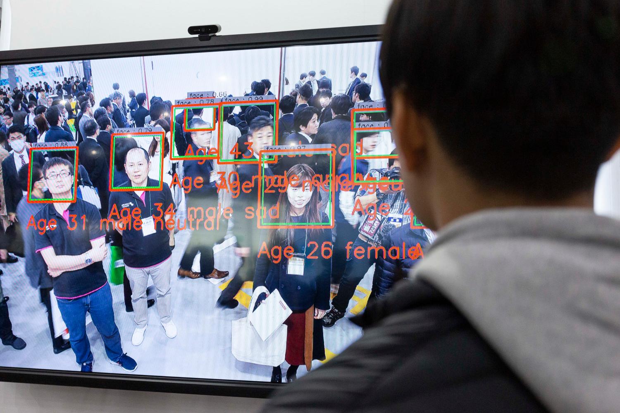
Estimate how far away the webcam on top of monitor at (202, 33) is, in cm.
152.5
